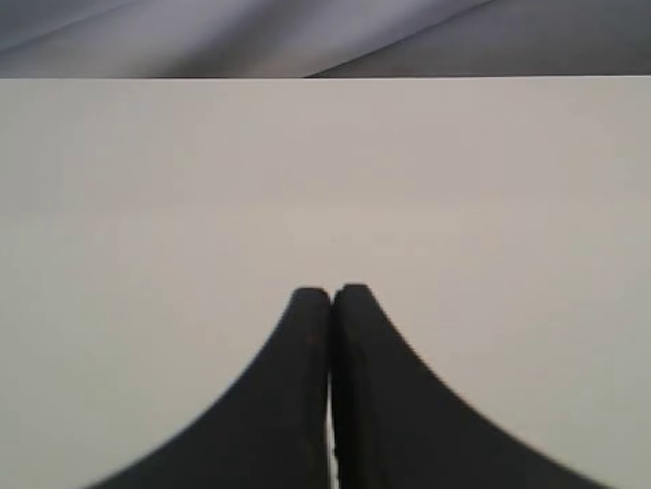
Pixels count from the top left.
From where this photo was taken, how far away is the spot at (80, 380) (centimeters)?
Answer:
36 cm
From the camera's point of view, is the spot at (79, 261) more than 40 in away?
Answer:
No
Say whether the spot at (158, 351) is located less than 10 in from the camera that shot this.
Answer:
No
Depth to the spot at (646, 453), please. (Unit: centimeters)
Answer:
32 cm
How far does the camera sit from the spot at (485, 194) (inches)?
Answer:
19 in
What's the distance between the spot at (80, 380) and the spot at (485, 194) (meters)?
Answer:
0.30 m
